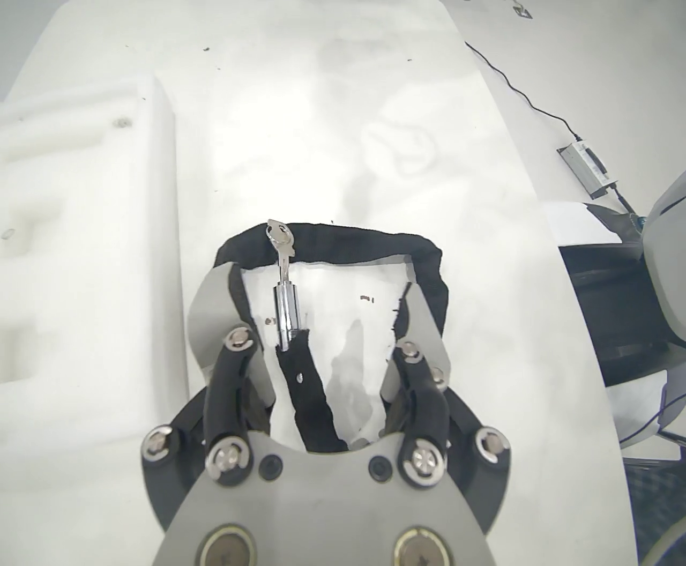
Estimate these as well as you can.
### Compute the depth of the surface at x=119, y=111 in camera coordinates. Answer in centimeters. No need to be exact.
~21 cm.

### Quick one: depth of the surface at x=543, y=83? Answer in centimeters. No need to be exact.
~132 cm.

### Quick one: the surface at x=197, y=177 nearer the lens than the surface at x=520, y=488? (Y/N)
N.

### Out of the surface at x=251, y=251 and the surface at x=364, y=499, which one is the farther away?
The surface at x=251, y=251.

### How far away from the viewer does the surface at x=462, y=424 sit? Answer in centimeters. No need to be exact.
~7 cm.

